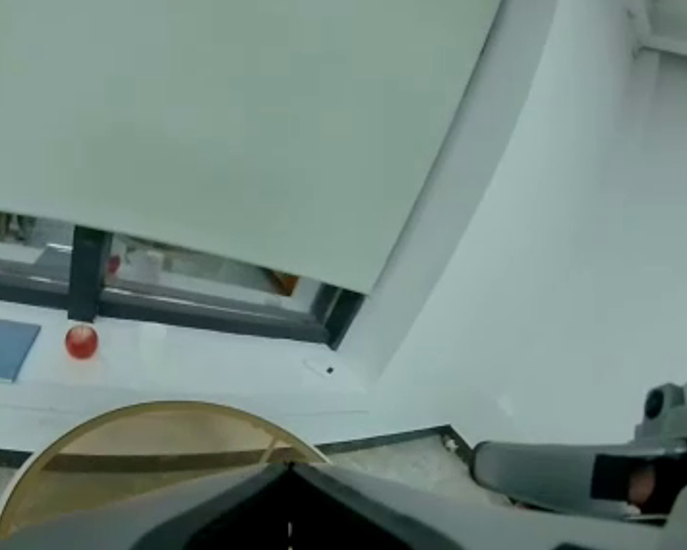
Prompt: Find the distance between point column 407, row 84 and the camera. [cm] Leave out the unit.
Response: 79.4

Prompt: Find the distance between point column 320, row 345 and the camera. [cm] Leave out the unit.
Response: 112.9

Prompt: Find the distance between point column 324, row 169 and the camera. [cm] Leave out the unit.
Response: 76.7

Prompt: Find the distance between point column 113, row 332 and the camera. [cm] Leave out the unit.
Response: 62.6

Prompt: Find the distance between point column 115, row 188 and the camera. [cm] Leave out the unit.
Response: 51.2

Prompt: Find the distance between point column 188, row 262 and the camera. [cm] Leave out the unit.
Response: 101.2

